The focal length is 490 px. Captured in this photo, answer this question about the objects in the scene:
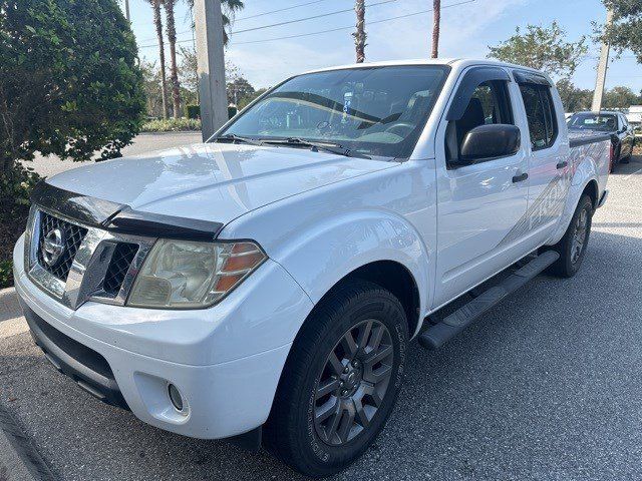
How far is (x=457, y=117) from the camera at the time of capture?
2754 millimetres

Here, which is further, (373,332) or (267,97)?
(267,97)

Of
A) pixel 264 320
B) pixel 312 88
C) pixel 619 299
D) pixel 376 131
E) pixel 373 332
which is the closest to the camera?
pixel 264 320

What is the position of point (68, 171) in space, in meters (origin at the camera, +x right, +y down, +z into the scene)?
(-1.36, -0.37, 2.61)

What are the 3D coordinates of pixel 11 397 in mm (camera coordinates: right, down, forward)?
(-1800, 913, 2822)

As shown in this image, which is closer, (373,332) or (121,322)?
(121,322)

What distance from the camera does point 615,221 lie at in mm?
7746

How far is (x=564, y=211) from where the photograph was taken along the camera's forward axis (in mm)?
4422

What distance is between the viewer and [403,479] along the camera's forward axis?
7.34 feet

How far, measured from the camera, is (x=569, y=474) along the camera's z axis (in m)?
2.28

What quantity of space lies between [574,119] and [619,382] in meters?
14.0

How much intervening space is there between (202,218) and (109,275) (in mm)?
440

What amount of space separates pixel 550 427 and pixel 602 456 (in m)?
0.28

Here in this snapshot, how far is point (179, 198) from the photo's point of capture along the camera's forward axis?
1923 mm

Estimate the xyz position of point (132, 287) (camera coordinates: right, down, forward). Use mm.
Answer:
(-684, 170, 1764)

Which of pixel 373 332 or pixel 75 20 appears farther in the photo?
pixel 75 20

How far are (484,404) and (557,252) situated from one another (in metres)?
2.51

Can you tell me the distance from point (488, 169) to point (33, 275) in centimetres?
251

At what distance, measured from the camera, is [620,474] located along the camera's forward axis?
2279 millimetres

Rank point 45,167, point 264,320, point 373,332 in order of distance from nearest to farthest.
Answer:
point 264,320
point 373,332
point 45,167

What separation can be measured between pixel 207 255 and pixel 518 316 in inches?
127

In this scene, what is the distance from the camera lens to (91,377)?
6.22ft

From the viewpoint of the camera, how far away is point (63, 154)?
5465mm
